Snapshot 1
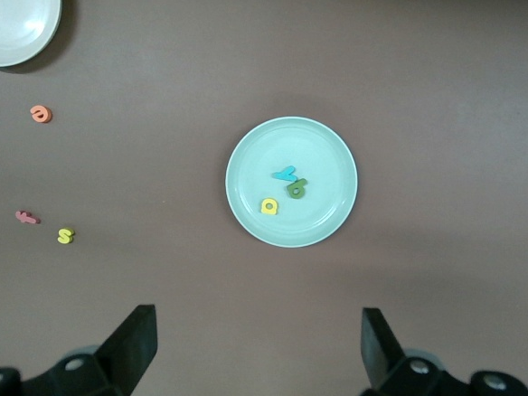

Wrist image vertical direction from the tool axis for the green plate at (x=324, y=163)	up
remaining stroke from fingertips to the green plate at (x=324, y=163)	0.382 m
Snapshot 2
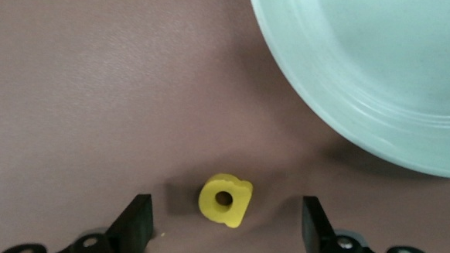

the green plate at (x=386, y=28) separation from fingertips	0.121 m
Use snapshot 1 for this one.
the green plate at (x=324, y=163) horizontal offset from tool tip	right: 0.074 m
